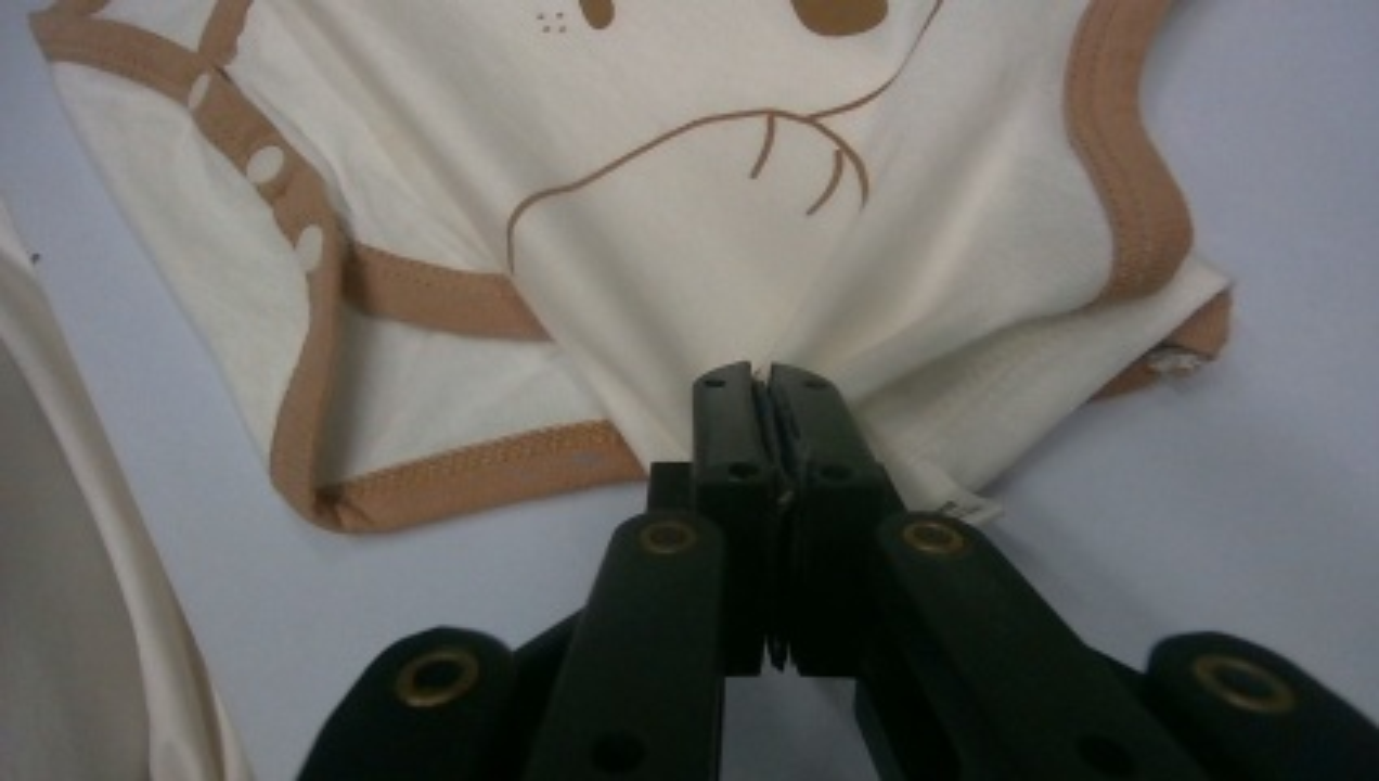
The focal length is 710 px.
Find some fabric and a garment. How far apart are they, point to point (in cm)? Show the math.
Fabric: pixel (112, 714), depth: about 15.1 cm
Garment: pixel (609, 196), depth: about 13.5 cm
Offset in the image plane: about 15.2 cm
Depth offset = 15.1 - 13.5 = 1.6 cm
Total distance = sqrt(offset in the image plane^2 + depth offset^2) = sqrt(15.2^2 + 1.6^2) = 15.3 cm
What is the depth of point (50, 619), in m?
0.15
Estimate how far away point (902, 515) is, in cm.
7.4
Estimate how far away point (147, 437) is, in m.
0.13
